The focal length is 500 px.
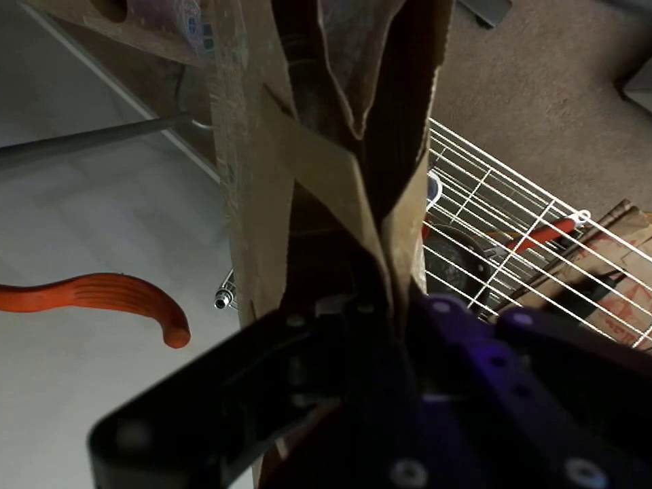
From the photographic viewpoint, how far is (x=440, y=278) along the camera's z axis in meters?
1.043

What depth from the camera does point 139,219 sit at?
3.466 feet

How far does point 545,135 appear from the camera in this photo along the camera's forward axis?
1688mm

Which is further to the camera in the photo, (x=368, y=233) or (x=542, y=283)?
(x=542, y=283)

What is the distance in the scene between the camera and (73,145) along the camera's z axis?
29.27 inches

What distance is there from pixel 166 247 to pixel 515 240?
732 mm

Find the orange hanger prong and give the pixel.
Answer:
[81, 294]

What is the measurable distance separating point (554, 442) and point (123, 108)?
1.648 metres

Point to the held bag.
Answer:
(257, 170)

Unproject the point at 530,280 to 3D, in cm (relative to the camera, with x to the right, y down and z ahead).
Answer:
(42.1, 7.4, 107.0)

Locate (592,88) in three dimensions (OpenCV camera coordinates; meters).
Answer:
(0.831, -0.489, 1.632)

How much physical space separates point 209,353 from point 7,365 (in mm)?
581

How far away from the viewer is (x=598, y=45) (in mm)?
1590

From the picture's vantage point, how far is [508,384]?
9.4cm

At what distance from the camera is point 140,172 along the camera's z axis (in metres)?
1.238

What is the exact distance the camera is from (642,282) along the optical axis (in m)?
1.069

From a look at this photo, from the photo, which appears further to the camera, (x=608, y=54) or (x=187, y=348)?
(x=608, y=54)

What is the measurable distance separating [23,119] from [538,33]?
1.460 meters

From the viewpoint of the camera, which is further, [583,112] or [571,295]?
[583,112]
